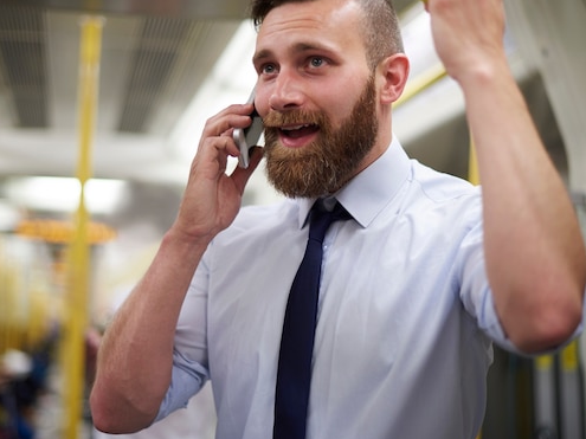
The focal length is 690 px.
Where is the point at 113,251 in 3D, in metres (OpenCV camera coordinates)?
(-1.26, 0.22, 4.87)

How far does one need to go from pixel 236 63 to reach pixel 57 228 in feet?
14.5

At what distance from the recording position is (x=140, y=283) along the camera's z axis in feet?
4.48

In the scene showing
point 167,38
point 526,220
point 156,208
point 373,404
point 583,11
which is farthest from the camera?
point 156,208

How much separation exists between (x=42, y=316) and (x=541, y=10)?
24246 millimetres

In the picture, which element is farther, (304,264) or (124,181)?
(124,181)

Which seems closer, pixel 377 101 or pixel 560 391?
pixel 377 101

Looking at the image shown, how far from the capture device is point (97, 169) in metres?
5.87

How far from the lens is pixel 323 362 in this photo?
132 centimetres

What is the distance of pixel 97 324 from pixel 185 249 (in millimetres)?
3170

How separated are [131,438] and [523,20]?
7.76ft

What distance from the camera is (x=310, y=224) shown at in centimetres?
148

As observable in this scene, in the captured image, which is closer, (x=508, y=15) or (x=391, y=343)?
(x=391, y=343)

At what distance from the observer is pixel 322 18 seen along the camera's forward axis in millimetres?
1292

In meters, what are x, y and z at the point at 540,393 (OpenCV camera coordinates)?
(1.08, 0.76, 3.03)

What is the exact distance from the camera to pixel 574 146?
2728mm

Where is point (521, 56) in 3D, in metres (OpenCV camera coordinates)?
(0.93, -0.66, 2.81)

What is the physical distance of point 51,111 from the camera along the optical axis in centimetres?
602

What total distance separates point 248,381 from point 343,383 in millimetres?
221

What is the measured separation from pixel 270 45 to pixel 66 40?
380 cm

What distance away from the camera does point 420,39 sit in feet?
7.73

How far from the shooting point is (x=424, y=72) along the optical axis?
2.32 meters

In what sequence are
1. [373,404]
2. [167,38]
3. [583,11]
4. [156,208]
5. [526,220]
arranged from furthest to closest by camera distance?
[156,208] → [167,38] → [583,11] → [373,404] → [526,220]
